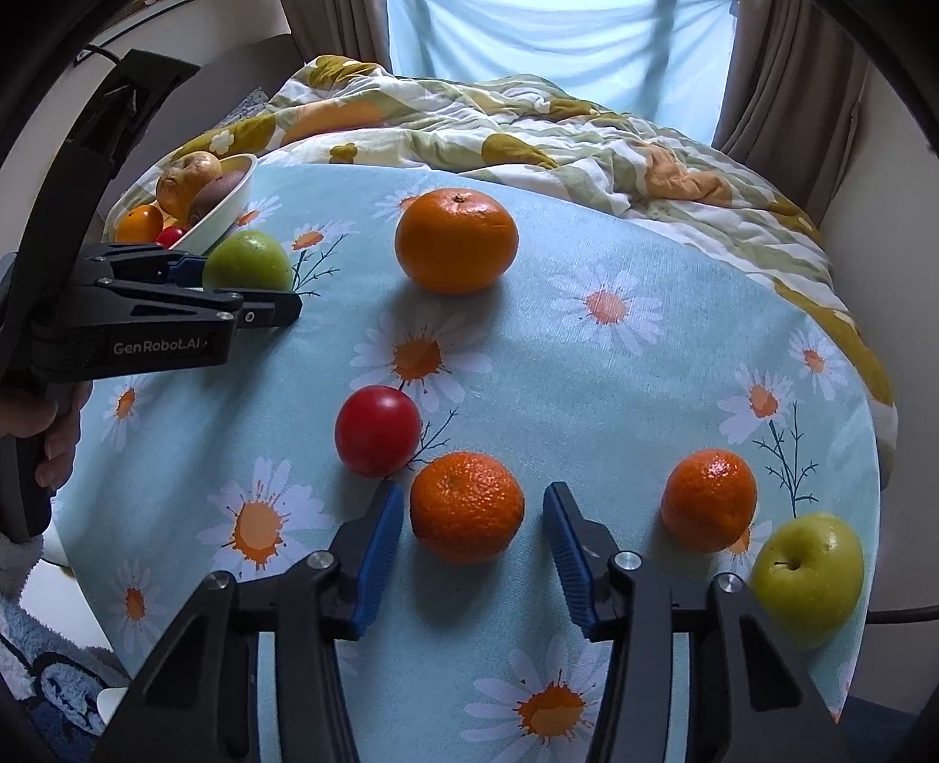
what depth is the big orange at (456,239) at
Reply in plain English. The big orange at (456,239) sits about 14.0 cm away.
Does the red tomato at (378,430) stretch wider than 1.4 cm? Yes
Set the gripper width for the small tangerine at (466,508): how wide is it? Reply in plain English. Somewhere near 3.4 cm.
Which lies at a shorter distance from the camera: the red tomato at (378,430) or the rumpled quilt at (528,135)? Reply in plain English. It looks like the red tomato is nearer.
